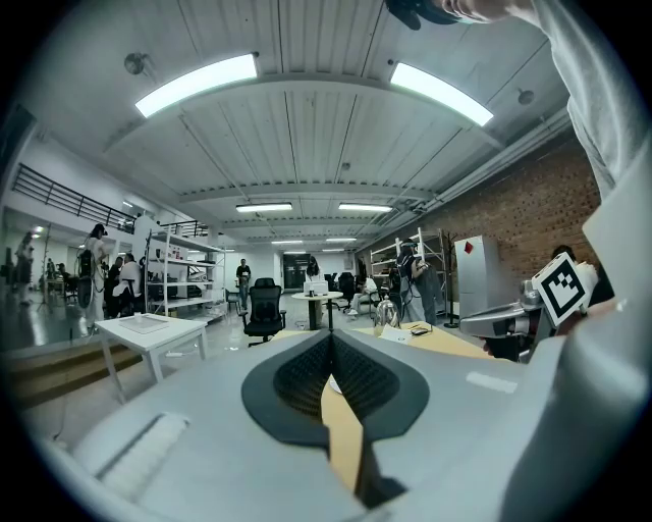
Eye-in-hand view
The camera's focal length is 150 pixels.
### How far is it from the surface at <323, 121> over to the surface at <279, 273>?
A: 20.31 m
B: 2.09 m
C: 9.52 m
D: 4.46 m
D

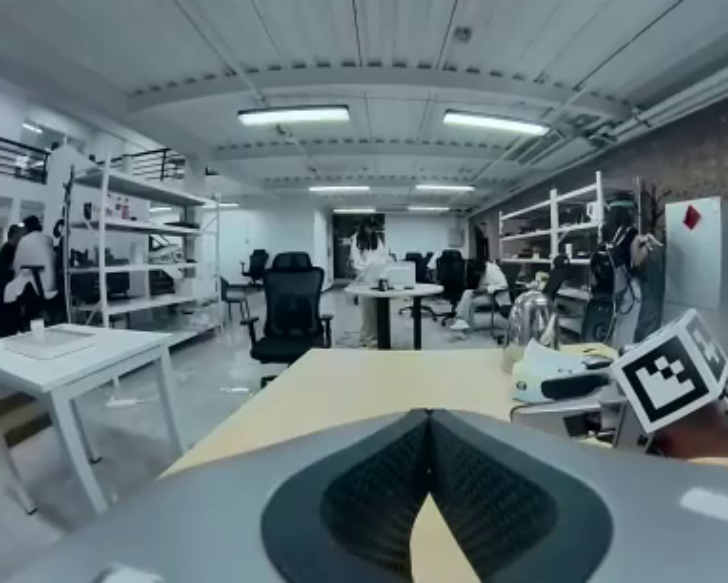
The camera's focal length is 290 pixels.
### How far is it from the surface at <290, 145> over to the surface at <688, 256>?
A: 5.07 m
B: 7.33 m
A

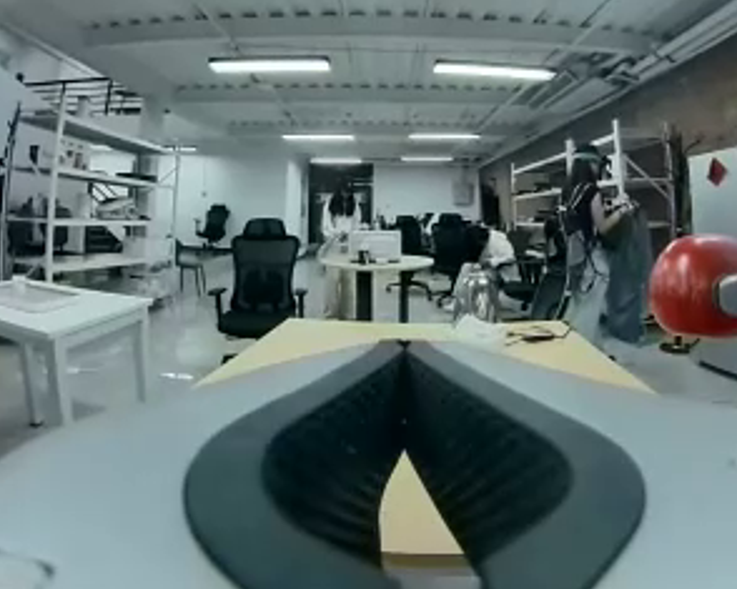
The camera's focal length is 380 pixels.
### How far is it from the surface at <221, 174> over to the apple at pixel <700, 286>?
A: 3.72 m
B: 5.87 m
B

